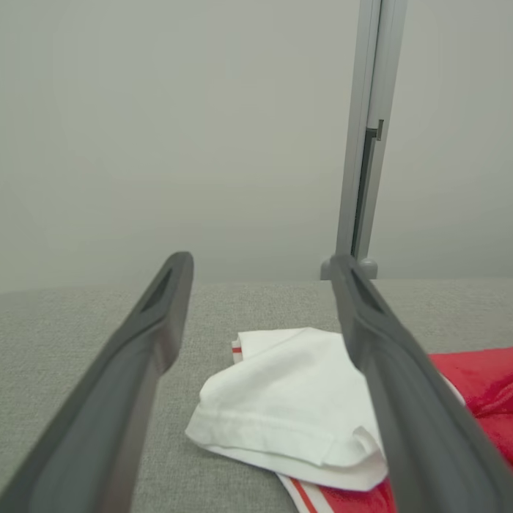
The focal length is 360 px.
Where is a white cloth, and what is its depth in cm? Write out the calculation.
Location: (283, 416)
Edge pixels: (280, 473), (320, 331)
Span in the image = √((320 − 280)² + (473 − 331)²) = 148 px
True span ≈ 8.5 cm
Distance = focal length × true span / span in the image = 360 × 8.5 / 148 = 20.7 cm
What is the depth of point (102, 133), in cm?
60.6
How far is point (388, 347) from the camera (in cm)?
7.3
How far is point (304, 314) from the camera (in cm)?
33.7
